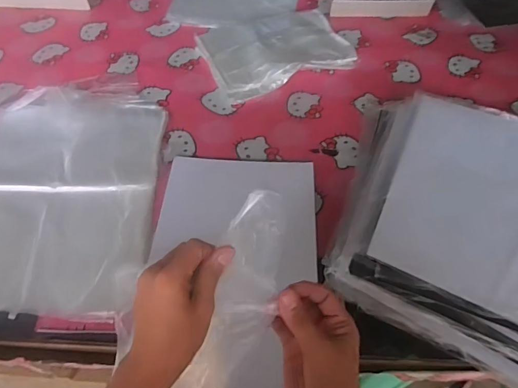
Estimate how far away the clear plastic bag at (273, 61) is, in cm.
93.1
